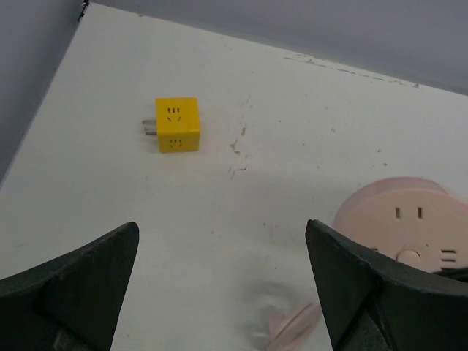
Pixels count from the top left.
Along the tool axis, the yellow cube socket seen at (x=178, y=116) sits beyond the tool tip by 0.24 m.
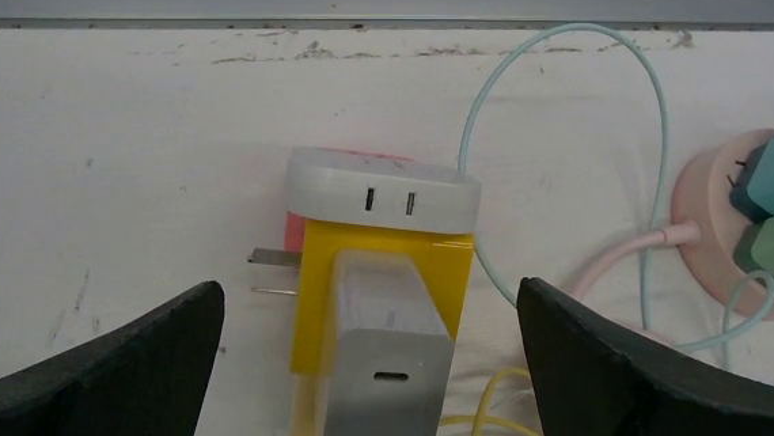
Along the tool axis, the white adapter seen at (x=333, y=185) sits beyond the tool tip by 0.03 m.
